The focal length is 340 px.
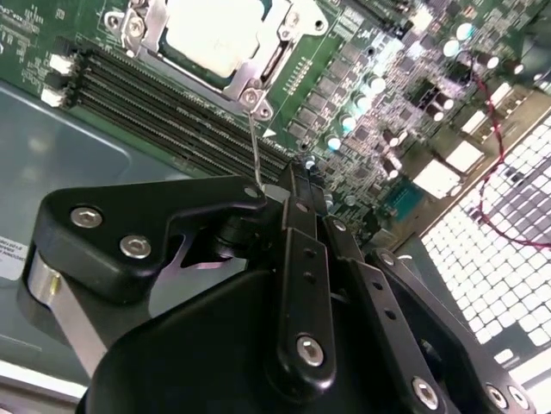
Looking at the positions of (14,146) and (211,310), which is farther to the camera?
(14,146)

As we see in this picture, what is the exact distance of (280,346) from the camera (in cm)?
6.1

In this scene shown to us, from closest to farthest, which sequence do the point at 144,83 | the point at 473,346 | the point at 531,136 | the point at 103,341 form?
the point at 103,341 < the point at 473,346 < the point at 531,136 < the point at 144,83

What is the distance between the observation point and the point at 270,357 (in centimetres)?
6.2

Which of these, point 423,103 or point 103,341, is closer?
point 103,341

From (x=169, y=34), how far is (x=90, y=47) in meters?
0.04

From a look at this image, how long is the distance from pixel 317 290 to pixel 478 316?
0.12 m

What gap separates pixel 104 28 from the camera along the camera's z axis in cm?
18.2

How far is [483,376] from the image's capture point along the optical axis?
0.262 ft

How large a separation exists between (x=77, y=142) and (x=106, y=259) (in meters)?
0.16

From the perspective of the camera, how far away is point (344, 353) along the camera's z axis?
7.4 cm

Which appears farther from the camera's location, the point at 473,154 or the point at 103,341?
the point at 473,154

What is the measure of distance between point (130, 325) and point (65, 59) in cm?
16.6

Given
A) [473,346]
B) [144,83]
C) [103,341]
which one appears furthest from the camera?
[144,83]

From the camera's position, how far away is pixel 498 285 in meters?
0.15

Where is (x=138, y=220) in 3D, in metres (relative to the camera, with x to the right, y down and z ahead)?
(-0.031, 0.003, 0.078)

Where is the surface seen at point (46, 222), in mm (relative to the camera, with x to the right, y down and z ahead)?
(-46, 4, 68)

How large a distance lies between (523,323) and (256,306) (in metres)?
0.12

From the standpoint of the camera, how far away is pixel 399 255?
21.7 cm

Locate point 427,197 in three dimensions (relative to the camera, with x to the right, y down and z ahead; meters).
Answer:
(0.098, -0.005, 0.218)

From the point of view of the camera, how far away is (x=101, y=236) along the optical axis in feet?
0.23

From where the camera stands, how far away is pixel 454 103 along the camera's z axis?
20.1cm

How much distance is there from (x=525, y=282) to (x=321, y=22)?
0.16 metres
